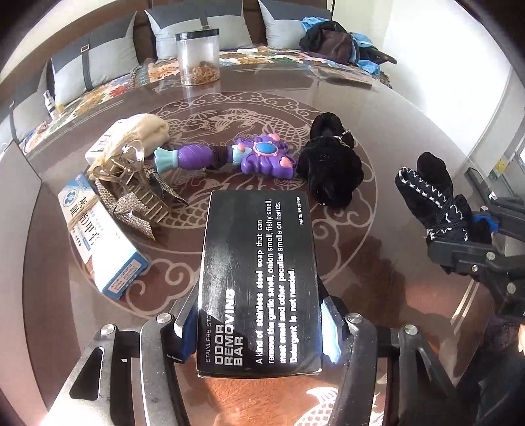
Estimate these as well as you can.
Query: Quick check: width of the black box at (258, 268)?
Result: 6 cm.
